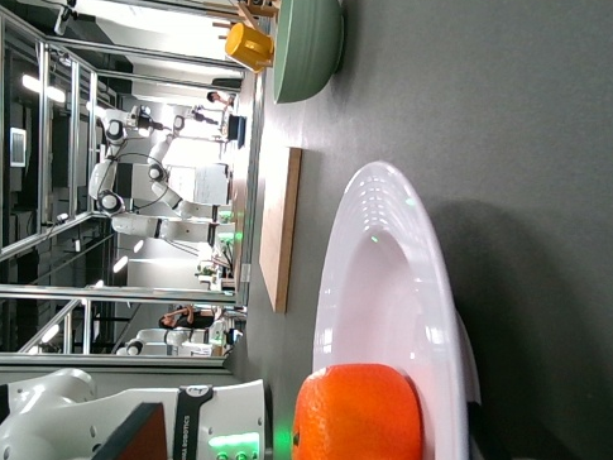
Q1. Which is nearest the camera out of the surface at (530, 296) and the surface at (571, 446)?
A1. It's the surface at (571, 446).

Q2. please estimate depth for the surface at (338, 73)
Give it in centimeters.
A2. It's roughly 49.0 centimetres from the lens.

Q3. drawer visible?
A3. No.

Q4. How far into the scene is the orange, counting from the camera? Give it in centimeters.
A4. About 21.0 centimetres from the camera.

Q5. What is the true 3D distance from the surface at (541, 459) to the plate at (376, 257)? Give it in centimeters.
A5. Roughly 13.0 centimetres.

